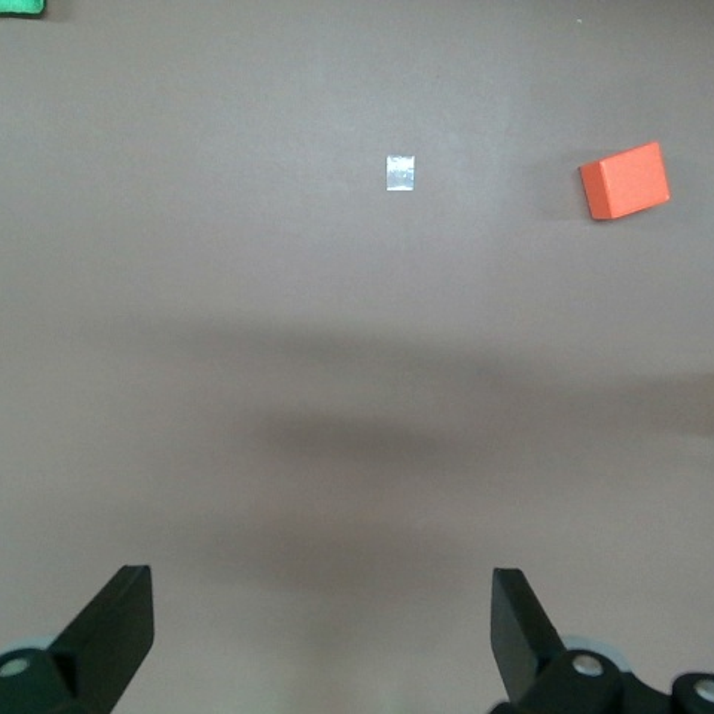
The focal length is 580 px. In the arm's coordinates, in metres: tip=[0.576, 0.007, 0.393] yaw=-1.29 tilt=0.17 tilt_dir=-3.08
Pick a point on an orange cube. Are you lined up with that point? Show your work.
Orange cube: at (625, 185)
Spot straight below the gripper: (363, 324)
Gap right in the picture ≈ 0.221 m
Gap up in the picture ≈ 0.121 m
Picture right, in the arm's axes = (cos(yaw), sin(yaw)) = (cos(-1.29), sin(-1.29)) = (0.277, -0.961)
Picture up, in the arm's axes = (-sin(yaw), cos(yaw)) = (0.961, 0.277)
Move = gap right × picture right + gap up × picture up = 0.221 × (0.277, -0.961) + 0.121 × (0.961, 0.277) = (0.177, -0.179) m
New position = tip + move = (0.576, 0.007) + (0.177, -0.179) = (0.753, -0.172) m
Distance to move = √(0.177² + (-0.179)²) = 0.252 m
Lined up (within 0.02 m)? 0.252 ≥ 0.02, so no
